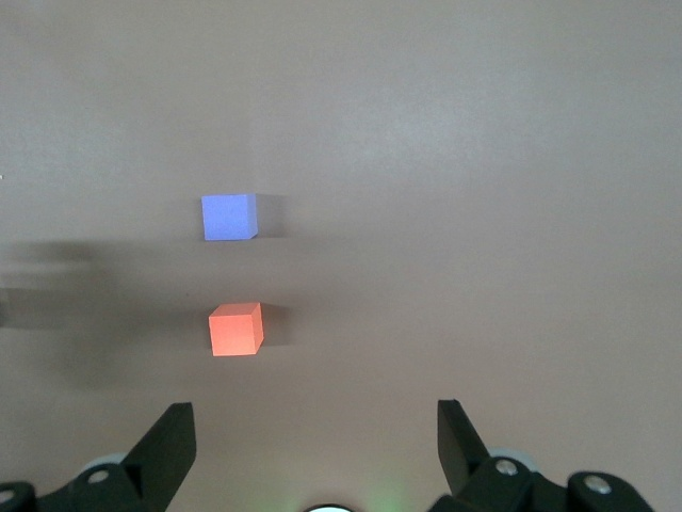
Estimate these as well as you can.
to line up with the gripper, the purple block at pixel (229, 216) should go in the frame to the right.
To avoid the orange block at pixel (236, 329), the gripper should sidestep right.
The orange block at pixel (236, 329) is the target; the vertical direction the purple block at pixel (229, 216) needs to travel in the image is down.
